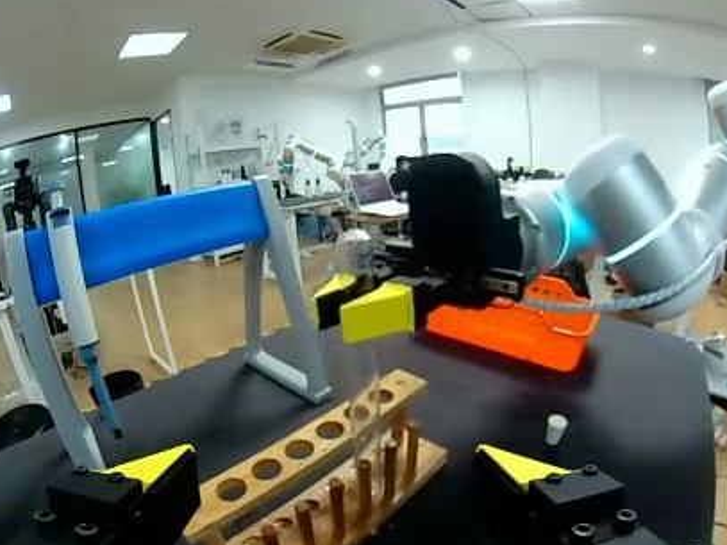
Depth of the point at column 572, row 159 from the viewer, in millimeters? Approx. 4297 mm.
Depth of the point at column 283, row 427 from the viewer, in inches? Approx. 15.7 in.
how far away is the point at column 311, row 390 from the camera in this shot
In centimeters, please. Approx. 44.7 cm.
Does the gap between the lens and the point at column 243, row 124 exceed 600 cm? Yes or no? No.
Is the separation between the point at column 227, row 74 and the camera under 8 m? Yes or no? Yes.
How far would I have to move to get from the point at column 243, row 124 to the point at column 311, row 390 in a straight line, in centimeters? Approx. 501.3 cm.
